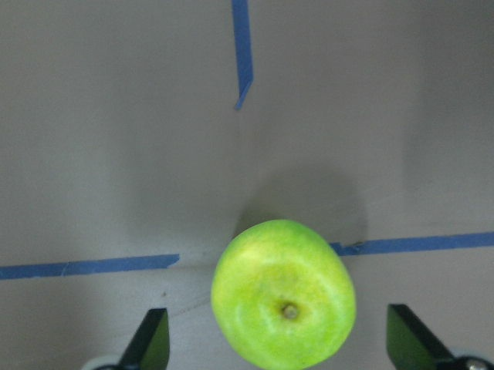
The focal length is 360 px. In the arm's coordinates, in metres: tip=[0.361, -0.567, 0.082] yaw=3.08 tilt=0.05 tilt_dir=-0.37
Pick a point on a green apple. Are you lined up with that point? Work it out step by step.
Green apple: pixel (283, 293)
Spot straight below the gripper: (273, 288)
Gap right in the image ≈ 0.005 m
Gap up in the image ≈ -0.003 m
Image right, in the arm's axes = (cos(yaw), sin(yaw)) = (cos(3.08), sin(3.08)) = (-0.998, 0.062)
Image up, in the arm's axes = (-sin(yaw), cos(yaw)) = (-0.062, -0.998)
Move = gap right · image right + gap up · image up = 0.005 · (-0.998, 0.062) + (-0.003) · (-0.062, -0.998) = (-0.005, 0.003) m
New position = tip + move = (0.361, -0.567) + (-0.005, 0.003) = (0.356, -0.564) m
Length of the move = √((-0.005)² + 0.003²) = 0.006 m
Lined up (within 0.02 m)? 0.006 < 0.02, so yes
